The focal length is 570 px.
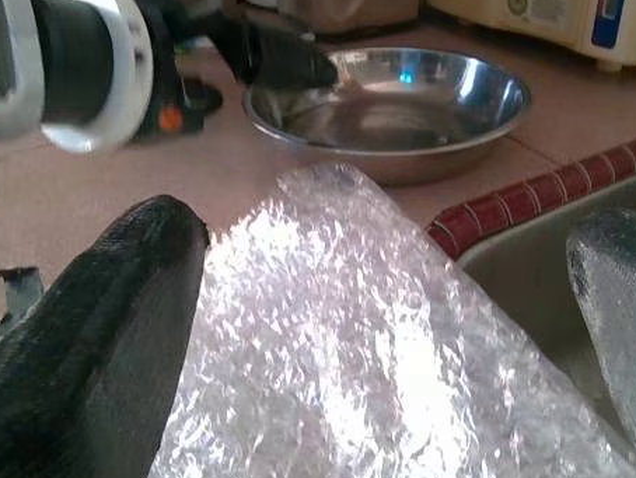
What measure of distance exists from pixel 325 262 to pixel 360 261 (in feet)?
0.04

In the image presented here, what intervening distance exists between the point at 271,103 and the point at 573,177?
17.8cm

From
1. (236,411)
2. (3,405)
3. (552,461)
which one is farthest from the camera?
(236,411)

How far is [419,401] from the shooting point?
0.15 meters

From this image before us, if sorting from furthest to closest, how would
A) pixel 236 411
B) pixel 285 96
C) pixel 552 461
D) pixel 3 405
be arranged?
pixel 285 96 → pixel 236 411 → pixel 552 461 → pixel 3 405

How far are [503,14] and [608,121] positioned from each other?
136mm

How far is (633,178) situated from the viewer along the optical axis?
0.995 ft

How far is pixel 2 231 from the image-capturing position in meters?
0.29

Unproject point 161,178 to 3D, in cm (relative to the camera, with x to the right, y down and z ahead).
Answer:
(-8.8, -3.5, 32.2)

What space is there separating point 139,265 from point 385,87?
0.32m

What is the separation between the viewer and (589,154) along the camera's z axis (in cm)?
30.7

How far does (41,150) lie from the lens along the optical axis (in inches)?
14.39

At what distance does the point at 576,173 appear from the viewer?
29.3 centimetres

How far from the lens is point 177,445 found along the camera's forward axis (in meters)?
0.15

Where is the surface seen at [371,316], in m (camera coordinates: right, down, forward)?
(0.017, 0.024, 0.175)

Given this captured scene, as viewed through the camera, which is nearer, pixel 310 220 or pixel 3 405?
pixel 3 405

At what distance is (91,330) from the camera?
0.07 m

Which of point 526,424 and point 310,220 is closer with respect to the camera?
point 526,424

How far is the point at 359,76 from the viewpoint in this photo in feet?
1.21

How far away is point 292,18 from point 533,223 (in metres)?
0.35

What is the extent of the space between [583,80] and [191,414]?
0.36 metres

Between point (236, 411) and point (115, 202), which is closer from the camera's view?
point (236, 411)

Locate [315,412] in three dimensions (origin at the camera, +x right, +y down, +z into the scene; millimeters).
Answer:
(0, 46, 152)
